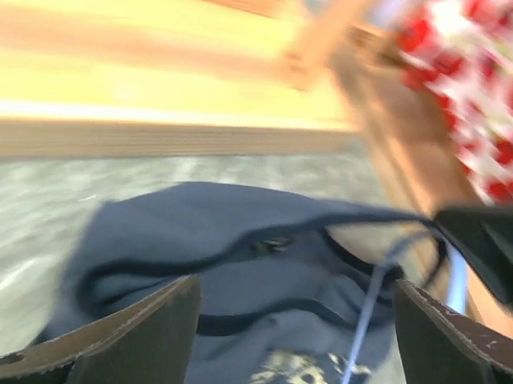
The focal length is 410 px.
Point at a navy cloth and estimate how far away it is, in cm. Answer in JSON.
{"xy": [283, 290], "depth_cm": 34.2}
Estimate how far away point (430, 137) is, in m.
0.711
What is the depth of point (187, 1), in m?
0.491
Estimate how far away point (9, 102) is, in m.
0.276
